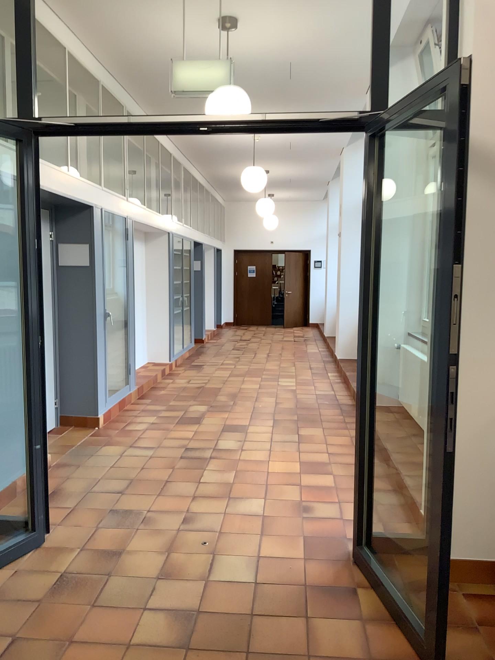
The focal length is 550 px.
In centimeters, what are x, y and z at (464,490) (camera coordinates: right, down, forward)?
(105, 81, 266)

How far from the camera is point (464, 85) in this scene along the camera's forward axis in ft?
6.61

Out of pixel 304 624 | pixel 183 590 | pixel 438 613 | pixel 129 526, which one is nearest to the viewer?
pixel 438 613

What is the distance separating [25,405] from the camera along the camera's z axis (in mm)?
3656

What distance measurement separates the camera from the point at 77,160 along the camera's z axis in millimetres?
4984

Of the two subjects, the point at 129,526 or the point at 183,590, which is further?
the point at 129,526

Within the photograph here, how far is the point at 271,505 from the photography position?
11.9 feet

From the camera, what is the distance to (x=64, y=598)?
259 centimetres

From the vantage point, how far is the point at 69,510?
3.50m

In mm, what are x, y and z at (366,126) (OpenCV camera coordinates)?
(567, -931, 2604)

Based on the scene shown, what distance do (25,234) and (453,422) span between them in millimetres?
2403

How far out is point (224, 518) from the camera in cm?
343

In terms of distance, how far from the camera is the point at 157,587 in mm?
2680

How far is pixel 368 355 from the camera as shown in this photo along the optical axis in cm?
286

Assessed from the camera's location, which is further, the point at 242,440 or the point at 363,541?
the point at 242,440

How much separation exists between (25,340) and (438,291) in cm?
252

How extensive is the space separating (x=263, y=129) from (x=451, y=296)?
1534 millimetres

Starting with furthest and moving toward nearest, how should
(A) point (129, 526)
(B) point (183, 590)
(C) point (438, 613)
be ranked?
(A) point (129, 526) → (B) point (183, 590) → (C) point (438, 613)

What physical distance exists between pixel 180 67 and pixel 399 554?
2912 millimetres

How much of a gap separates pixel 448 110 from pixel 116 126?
173 cm

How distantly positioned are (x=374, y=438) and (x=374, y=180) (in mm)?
2327

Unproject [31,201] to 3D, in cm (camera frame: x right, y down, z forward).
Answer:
(-119, -67, 303)

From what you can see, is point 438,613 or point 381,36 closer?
point 438,613
